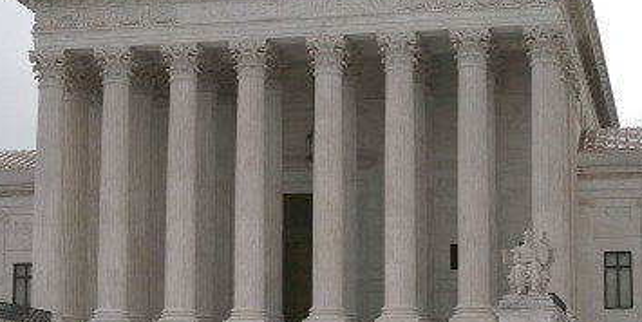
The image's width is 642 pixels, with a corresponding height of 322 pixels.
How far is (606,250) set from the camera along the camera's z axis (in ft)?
218

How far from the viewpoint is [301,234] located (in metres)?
67.4

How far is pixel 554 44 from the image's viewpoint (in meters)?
60.0

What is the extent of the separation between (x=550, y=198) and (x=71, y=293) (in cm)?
1868

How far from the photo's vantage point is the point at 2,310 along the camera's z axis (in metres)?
57.8

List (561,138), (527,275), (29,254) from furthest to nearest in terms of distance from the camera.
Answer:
1. (29,254)
2. (561,138)
3. (527,275)

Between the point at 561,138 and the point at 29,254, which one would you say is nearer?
the point at 561,138

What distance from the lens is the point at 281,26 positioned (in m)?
62.2

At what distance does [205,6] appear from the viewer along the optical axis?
207ft

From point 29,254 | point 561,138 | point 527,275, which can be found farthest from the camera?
point 29,254

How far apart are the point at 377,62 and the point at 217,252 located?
32.4 ft

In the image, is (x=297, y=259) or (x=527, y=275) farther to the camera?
(x=297, y=259)

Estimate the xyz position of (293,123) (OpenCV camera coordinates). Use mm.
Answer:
(-1107, -1512, 68293)

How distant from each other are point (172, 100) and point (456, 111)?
11.4 m

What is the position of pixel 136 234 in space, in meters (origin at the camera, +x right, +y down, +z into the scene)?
(-7.22, 2.87, 65.35)

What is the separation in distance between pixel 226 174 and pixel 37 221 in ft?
26.9

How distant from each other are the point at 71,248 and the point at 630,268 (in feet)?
72.1

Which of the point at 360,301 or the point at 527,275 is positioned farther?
the point at 360,301

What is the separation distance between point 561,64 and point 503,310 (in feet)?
44.5

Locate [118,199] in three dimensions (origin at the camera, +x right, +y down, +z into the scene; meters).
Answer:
(-7.66, 1.47, 63.12)

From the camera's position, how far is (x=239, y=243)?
61.8 m

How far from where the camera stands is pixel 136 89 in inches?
2600

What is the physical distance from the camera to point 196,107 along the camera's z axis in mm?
63840
